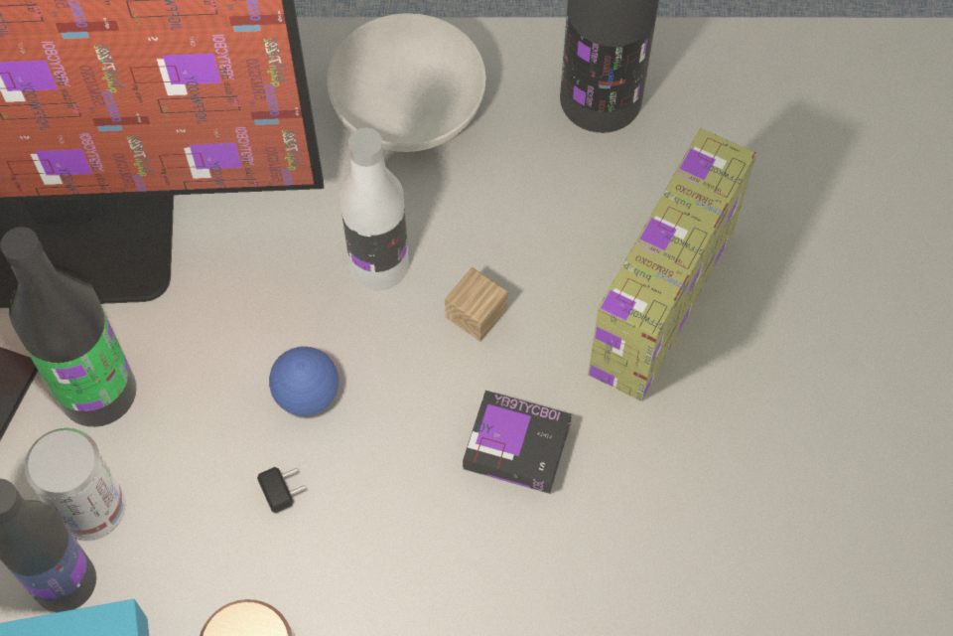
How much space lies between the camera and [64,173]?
1544 millimetres

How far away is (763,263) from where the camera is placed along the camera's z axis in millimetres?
1639

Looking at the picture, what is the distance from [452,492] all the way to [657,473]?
0.20 meters

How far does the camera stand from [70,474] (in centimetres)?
141.0

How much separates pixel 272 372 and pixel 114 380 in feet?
0.48

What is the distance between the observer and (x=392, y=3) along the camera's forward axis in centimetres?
263.3

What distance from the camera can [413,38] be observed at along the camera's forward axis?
1.73 metres

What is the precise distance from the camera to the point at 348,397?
157.5cm

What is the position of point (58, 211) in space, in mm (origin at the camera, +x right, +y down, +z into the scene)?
(-421, -107, 1627)

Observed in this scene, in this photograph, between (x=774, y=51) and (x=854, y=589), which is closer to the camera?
(x=854, y=589)

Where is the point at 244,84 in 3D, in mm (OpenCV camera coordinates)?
(-204, -205, 1426)

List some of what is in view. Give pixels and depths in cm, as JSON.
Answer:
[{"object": "plug", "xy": [277, 488], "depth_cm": 151.5}, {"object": "bottle", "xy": [68, 335], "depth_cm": 139.2}]

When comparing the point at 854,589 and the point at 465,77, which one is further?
the point at 465,77

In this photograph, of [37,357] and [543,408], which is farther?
[543,408]

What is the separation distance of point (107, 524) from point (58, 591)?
0.09 metres

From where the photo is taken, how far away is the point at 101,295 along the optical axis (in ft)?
5.29

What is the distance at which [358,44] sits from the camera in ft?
5.62

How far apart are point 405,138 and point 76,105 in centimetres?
38.0
